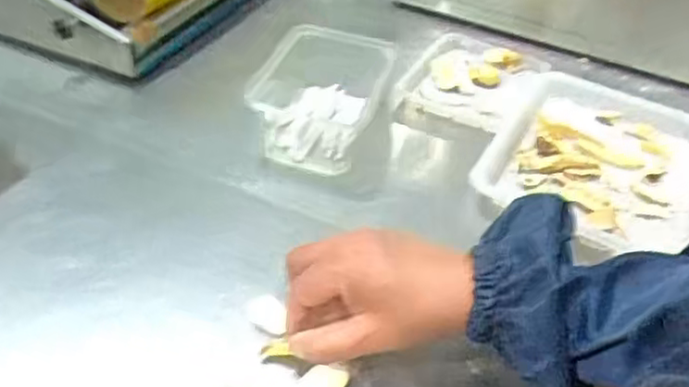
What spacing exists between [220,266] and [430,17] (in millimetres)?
505

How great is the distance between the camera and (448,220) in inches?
24.21

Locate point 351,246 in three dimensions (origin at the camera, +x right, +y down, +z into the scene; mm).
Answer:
(4, 34, 429)

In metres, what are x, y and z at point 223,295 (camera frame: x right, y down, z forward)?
(-0.091, 0.077, 0.513)

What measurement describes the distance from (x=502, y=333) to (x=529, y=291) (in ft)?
0.098

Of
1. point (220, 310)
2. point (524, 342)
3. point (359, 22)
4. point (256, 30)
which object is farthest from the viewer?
point (359, 22)

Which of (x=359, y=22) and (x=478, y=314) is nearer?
(x=478, y=314)

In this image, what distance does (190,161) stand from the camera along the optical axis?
0.613 m

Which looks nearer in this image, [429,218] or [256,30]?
[429,218]

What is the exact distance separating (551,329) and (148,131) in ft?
1.376

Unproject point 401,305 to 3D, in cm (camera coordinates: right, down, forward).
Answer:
(3.5, 6.8, 41.3)

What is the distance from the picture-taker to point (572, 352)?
1.280ft

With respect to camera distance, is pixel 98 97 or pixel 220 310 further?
pixel 98 97

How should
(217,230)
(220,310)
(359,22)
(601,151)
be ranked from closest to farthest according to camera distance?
(220,310) < (217,230) < (601,151) < (359,22)

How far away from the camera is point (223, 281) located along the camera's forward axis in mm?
524

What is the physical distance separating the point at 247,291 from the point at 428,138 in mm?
287

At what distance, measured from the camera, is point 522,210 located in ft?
1.439

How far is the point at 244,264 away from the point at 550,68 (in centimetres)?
46.5

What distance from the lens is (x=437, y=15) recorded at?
2.951ft

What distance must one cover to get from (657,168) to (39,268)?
0.573 metres

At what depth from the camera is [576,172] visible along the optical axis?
25.64 inches

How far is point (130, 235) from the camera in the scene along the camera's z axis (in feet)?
1.776

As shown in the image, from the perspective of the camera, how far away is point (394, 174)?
2.364 ft
